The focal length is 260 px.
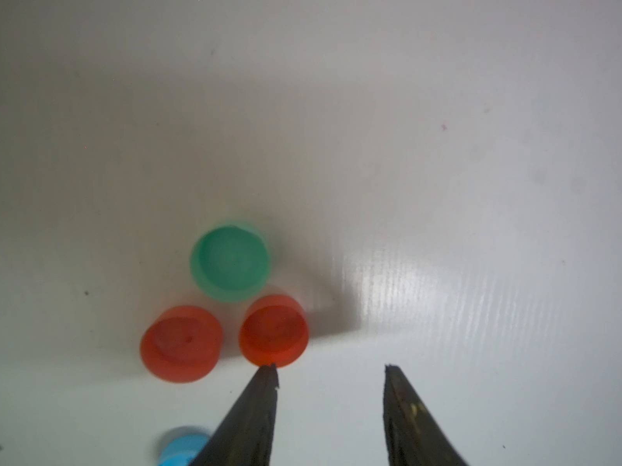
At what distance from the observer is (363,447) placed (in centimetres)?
13.3

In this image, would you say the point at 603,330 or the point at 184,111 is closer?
the point at 184,111

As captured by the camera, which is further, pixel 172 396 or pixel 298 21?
pixel 172 396

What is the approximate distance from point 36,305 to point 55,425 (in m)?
0.049

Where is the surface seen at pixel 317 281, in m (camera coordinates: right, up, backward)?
(0.003, -0.019, -0.106)

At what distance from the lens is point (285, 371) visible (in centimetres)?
11.5

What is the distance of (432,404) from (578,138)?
13.3cm

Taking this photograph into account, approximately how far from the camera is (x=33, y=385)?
103 mm

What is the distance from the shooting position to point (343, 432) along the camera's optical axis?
0.129 metres

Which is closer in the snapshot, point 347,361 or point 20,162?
point 20,162

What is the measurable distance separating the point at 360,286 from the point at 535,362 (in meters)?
0.112

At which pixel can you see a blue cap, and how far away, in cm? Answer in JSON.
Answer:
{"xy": [180, 448], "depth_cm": 11.5}

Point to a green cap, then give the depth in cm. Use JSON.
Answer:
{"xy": [231, 263], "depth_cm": 9.8}

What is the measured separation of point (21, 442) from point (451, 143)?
0.198 metres

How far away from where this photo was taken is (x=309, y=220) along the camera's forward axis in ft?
0.323

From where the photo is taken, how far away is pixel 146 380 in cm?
10.9

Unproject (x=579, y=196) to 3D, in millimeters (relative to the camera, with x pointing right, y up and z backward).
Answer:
(121, 15, -108)

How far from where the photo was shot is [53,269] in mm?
94

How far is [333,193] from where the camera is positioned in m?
0.097
